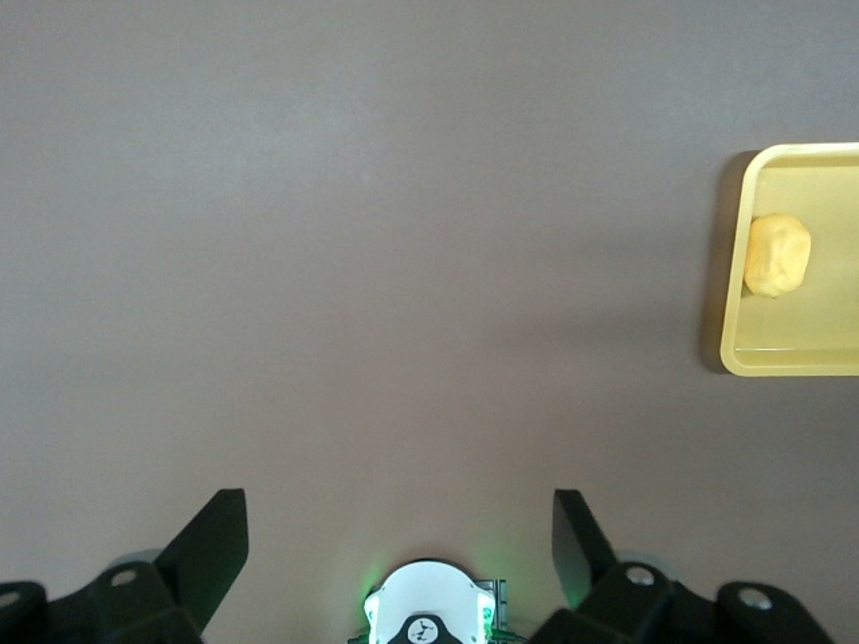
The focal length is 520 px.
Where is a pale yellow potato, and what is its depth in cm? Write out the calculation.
Position in the image: (780, 240)
Edges: (777, 215), (777, 295)
Size in the image = 295 − 215 = 80 px
Real size ≈ 8.9 cm
Depth = focal length × real size ÷ size in the image = 520 × 8.9 ÷ 80 = 57.9 cm
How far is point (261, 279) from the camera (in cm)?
63.5
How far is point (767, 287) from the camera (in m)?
0.577
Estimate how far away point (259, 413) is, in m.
0.682
